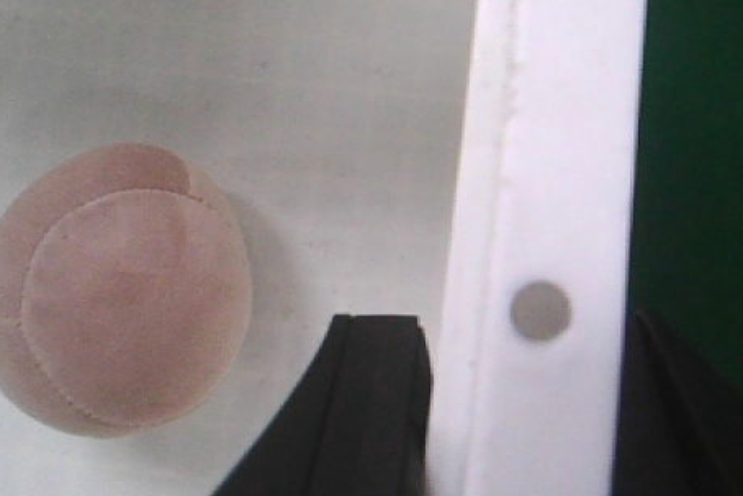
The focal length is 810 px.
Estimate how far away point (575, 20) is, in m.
0.088
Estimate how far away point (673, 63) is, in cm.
38.4
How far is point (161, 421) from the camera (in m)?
0.236
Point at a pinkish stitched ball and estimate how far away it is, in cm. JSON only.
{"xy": [112, 298], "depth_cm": 22.5}
